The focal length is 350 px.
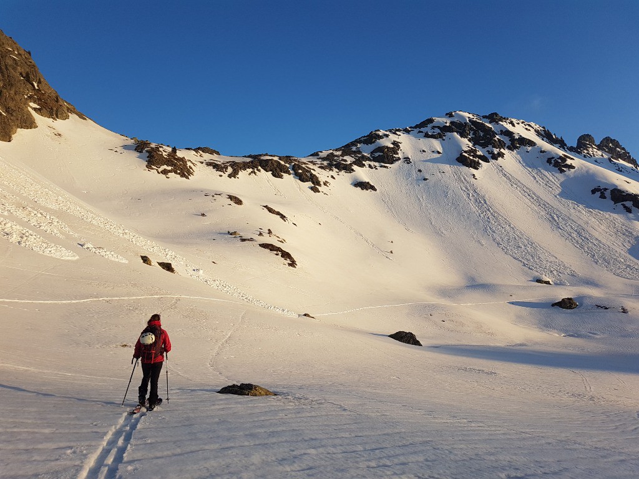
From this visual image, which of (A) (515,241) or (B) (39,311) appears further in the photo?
(A) (515,241)

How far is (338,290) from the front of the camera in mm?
36469

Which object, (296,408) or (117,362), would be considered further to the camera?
(117,362)

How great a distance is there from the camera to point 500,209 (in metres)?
79.0

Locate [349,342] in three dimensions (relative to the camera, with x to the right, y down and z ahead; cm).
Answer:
(163, 553, 1878)

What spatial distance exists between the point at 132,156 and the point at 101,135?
11934 millimetres

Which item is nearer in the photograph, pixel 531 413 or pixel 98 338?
pixel 531 413

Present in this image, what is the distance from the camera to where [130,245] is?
2720 cm

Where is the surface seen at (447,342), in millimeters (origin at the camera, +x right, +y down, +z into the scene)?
(9573, 7748, 26141)

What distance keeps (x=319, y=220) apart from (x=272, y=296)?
114ft

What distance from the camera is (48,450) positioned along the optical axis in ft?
14.4

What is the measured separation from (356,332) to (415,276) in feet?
93.8

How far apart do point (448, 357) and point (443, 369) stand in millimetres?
4222

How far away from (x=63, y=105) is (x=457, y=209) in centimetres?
8449

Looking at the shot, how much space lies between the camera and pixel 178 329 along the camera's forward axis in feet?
50.1

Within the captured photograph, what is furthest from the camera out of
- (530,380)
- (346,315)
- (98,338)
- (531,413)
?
(346,315)

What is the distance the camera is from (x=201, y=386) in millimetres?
8773

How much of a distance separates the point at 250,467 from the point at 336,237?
5418 centimetres

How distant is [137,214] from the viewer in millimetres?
44531

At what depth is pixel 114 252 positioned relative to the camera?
923 inches

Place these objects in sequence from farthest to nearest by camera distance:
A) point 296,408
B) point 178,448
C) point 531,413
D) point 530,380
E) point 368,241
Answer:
point 368,241, point 530,380, point 531,413, point 296,408, point 178,448

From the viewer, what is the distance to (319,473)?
430 cm

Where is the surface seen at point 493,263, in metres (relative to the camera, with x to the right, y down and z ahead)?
(29.74, 4.10, 59.41)
